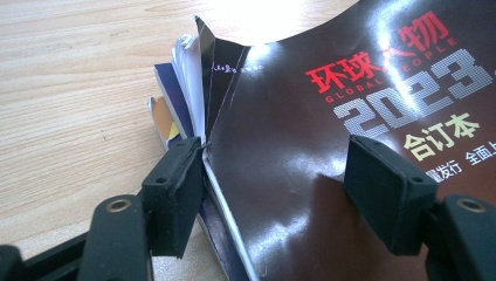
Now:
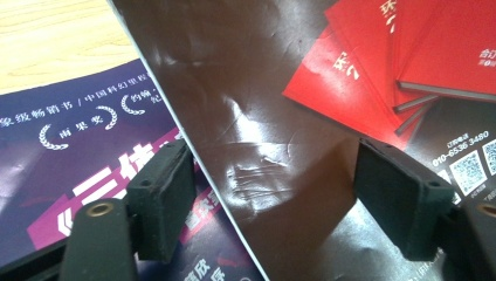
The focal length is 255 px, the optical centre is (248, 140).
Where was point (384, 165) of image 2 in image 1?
on the gripper
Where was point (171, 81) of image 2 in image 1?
moved
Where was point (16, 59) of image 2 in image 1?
[177, 35]
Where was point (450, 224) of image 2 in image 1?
on the gripper
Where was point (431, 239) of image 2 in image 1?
on the gripper
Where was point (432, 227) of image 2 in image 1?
on the gripper
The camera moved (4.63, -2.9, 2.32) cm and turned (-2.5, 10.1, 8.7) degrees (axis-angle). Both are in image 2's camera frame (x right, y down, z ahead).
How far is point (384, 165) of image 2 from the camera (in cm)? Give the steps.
Match in image 1: it moves with the camera, so can't triangulate
Depth by eye ≈ 7.9 cm
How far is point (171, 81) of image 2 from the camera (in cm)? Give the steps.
Match in image 1: it moved, so can't triangulate
Depth by eye ≈ 8.9 cm
